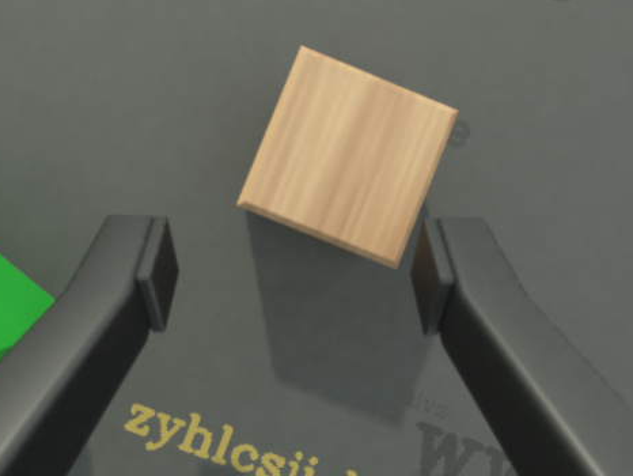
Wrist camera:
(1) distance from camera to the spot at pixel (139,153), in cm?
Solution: 14.4
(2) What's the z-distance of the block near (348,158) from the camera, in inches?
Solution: 4.4
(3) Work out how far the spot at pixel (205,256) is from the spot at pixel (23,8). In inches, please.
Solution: 3.5
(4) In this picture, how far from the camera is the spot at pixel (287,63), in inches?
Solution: 5.8
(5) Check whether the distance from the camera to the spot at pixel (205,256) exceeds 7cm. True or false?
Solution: True.
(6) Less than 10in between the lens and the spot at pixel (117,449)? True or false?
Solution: True.
